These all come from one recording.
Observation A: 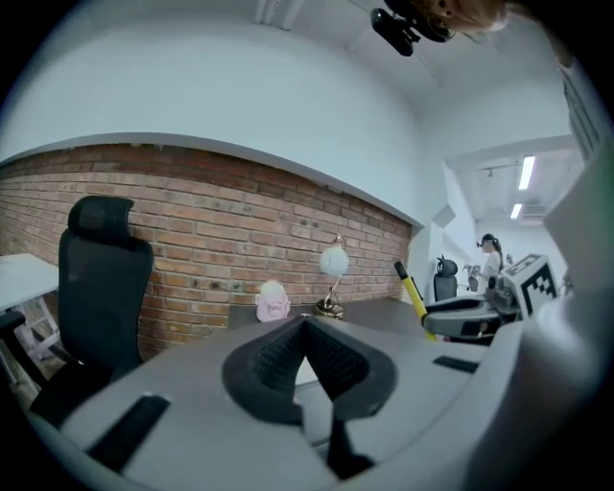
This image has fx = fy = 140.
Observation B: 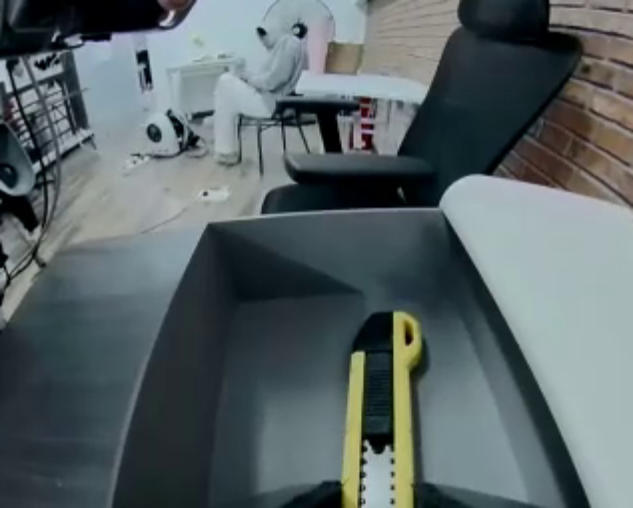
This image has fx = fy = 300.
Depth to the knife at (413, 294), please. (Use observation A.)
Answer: 172 mm.
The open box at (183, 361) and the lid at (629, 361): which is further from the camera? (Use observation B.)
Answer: The open box is further away.
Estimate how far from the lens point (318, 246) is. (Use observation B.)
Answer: 166 mm from the camera.
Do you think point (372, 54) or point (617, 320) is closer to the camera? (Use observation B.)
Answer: Looks like point (617, 320).
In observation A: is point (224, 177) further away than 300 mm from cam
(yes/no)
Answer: yes
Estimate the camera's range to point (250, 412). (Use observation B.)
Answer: It's roughly 127 mm from the lens.
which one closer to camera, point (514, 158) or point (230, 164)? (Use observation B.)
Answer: The nearer one is point (514, 158).
